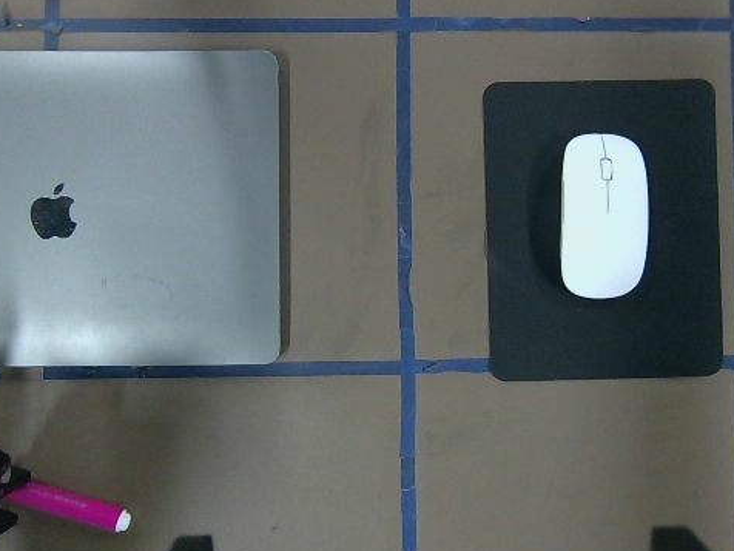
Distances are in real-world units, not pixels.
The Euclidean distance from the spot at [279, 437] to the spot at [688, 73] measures 38.4 centimetres.
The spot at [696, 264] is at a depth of 50.2 centimetres.
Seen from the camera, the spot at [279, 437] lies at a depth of 49.4 centimetres.
